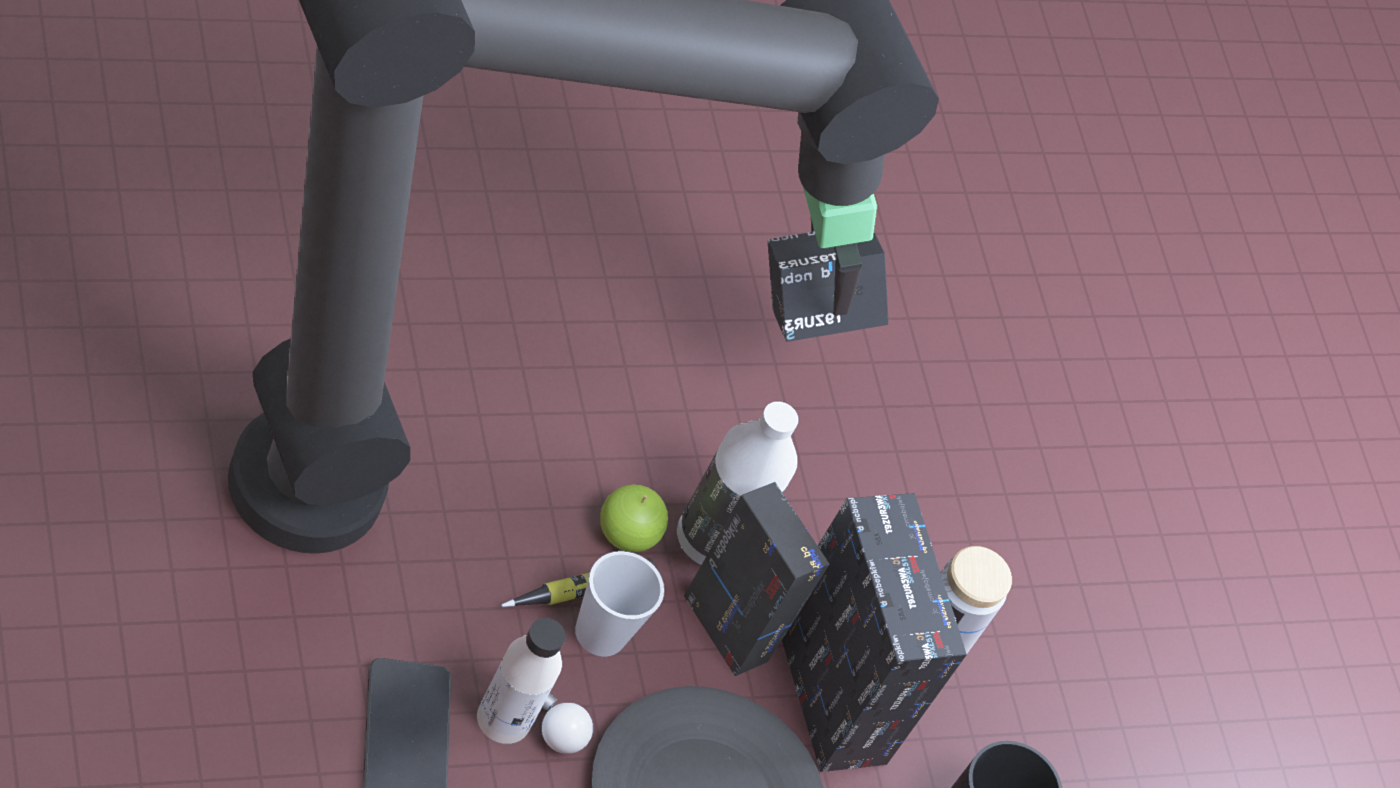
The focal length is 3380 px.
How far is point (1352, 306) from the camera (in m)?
3.395
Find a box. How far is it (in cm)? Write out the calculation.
Location: (872, 634)
Edges: (835, 516), (902, 743)
Span in the image = sqrt((902 - 835)^2 + (743 - 516)^2) = 237 px
Actual span: about 20.9 cm
Depth = focal length * actual span / span in the image = 3380 * 20.9 / 237 = 298.1 cm
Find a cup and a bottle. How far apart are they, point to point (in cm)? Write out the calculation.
Cup: pixel (617, 602), depth: about 292.8 cm
Bottle: pixel (522, 682), depth: about 276.2 cm
Difference in the image plane: about 9.2 cm
Depth difference = 292.8 - 276.2 = 16.6 cm
Straight-line distance = sqrt(difference in the image plane^2 + depth difference^2) = sqrt(9.2^2 + 16.6^2) = 19.0 cm
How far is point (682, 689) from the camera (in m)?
2.905
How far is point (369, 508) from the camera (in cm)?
289.2
